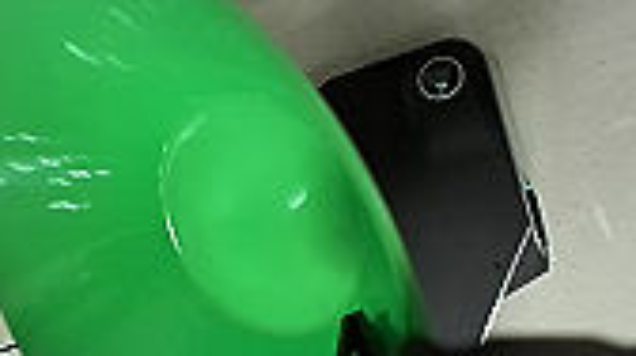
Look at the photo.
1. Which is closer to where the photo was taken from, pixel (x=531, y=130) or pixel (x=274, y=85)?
Pretty sure it's pixel (x=274, y=85).
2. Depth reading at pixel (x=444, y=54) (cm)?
It's about 42.5 cm away.
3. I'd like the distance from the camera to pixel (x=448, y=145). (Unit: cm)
Depth: 41.9 cm.
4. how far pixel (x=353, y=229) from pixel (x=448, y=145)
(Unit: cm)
My estimate is 31.1 cm.
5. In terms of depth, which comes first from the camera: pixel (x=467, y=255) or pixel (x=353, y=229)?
Pixel (x=353, y=229), by the look of it.
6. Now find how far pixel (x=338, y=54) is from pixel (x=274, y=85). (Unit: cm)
roughly 68.8 cm
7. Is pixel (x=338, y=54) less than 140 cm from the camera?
Yes
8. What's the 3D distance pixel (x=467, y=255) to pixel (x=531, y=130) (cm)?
Estimated: 37.0 cm.
